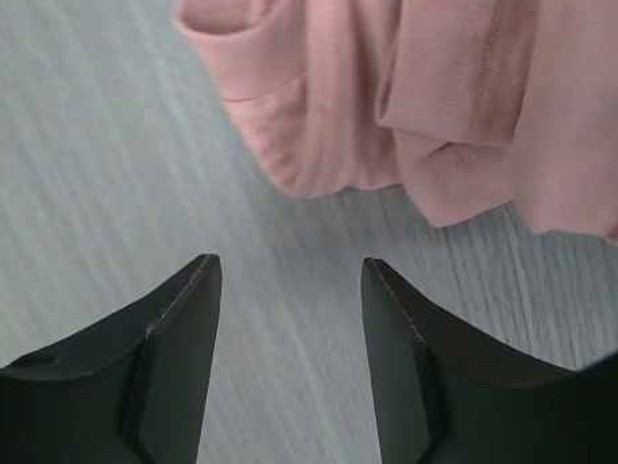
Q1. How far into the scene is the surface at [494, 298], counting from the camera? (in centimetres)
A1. ~18.2cm

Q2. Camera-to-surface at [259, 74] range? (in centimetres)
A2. ~14.7cm

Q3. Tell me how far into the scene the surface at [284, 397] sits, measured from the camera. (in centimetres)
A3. ~21.5cm

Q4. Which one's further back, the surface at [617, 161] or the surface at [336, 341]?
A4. the surface at [336, 341]

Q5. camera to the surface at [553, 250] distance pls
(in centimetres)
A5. ~17.1cm

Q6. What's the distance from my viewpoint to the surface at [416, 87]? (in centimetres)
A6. ~12.8cm

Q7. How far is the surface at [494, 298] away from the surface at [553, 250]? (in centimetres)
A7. ~2.5cm

